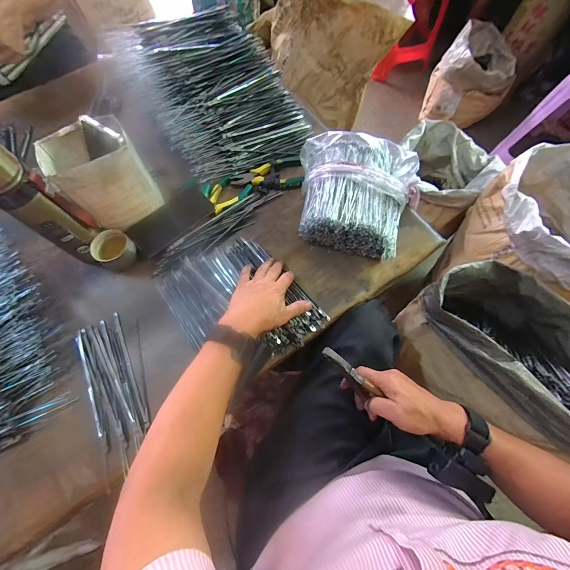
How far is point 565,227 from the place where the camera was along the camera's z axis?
85.5 centimetres

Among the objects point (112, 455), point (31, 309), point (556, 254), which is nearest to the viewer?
point (112, 455)

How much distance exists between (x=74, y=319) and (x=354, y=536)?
504 millimetres

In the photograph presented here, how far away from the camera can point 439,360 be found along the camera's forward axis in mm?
602

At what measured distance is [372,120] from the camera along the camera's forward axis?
148.0 centimetres

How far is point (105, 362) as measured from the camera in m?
0.446

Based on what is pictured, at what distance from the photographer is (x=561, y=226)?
2.842ft

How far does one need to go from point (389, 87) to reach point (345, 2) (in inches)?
45.38

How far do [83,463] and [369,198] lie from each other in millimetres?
593

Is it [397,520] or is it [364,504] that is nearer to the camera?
[397,520]

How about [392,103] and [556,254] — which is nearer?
[556,254]

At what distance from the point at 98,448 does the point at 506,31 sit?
237.0 cm

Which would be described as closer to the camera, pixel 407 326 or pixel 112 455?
pixel 112 455

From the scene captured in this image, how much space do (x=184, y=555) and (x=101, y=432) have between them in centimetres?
28.8

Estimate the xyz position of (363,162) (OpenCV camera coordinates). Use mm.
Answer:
(137, -214, 487)

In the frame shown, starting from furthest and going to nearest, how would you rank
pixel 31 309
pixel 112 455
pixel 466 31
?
pixel 466 31
pixel 31 309
pixel 112 455

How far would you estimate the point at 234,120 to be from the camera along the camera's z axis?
0.535 metres

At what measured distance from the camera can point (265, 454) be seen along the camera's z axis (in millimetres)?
405

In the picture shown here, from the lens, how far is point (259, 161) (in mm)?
566

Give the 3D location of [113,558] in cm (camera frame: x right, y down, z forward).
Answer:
(-12.9, 20.6, 20.9)

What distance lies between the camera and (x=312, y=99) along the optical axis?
3.319ft

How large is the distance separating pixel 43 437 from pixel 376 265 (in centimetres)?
59.5

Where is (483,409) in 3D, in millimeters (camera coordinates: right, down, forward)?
(404, 253, 564)
